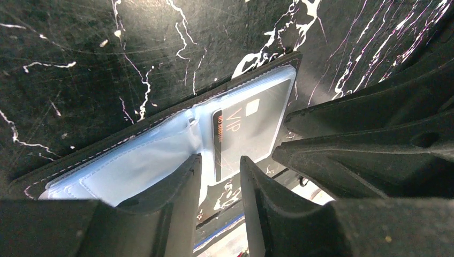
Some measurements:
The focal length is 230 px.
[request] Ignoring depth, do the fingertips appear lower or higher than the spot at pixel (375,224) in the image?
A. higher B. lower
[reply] A
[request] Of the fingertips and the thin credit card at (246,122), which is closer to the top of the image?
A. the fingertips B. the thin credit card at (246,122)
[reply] B
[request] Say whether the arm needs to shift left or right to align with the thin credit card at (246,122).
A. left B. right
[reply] B
